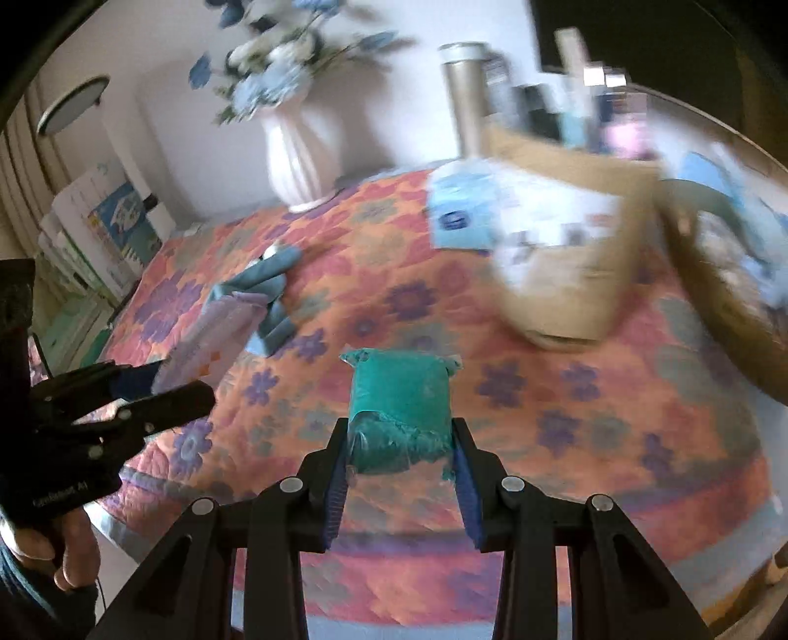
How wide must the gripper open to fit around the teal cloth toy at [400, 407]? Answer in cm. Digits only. 3.6
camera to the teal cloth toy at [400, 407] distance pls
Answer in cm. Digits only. 10.5
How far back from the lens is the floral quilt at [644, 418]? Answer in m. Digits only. 0.129
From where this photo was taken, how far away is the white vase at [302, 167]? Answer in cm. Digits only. 33.6
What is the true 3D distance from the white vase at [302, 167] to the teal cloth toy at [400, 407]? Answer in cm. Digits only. 37.2
